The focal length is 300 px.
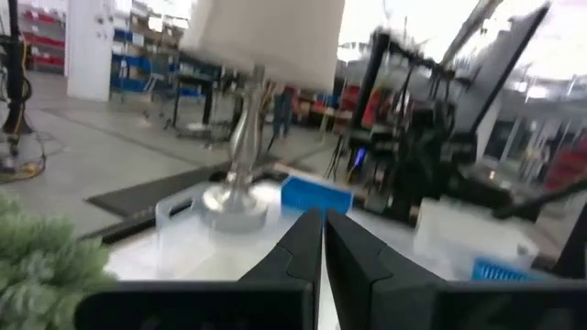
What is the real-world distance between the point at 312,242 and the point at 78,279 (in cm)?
21.2

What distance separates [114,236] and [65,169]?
2.688 metres

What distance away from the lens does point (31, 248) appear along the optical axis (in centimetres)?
18.8

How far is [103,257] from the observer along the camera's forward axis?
0.764 feet

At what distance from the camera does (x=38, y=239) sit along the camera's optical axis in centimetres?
19.2

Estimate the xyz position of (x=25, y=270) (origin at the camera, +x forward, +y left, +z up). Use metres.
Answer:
(0.178, 0.164, -0.062)

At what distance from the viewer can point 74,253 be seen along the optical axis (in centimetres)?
20.5

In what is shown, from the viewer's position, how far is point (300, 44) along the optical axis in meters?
0.409

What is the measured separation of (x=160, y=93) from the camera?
4.788m

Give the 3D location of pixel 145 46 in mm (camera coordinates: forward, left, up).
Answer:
(4541, 2322, 1872)

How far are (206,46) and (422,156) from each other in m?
0.553

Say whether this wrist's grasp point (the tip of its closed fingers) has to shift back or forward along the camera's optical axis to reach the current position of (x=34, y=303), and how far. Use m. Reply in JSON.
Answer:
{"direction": "forward", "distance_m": 0.061}

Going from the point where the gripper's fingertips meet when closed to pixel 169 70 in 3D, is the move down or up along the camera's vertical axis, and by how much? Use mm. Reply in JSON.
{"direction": "up", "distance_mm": 1572}

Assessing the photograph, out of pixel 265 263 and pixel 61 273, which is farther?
pixel 61 273

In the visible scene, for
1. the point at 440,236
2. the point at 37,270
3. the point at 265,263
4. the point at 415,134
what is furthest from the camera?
the point at 415,134

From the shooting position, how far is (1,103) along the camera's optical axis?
2700 millimetres

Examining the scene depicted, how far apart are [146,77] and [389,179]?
4.951 m

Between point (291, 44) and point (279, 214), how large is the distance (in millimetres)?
296

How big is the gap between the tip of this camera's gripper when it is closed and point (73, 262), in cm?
19.2

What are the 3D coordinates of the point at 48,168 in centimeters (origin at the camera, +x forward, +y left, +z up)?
(244.2, 206.0, -0.5)

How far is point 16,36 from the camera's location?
101.73 inches

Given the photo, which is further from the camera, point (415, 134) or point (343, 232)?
point (415, 134)

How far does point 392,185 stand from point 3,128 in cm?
359.4

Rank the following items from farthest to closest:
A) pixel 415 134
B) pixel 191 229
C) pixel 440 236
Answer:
pixel 415 134 > pixel 440 236 > pixel 191 229

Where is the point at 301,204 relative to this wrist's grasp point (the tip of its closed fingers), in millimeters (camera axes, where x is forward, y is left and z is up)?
(533, -1, -61)

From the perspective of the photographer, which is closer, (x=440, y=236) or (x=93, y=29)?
(x=440, y=236)

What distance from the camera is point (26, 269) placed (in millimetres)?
178
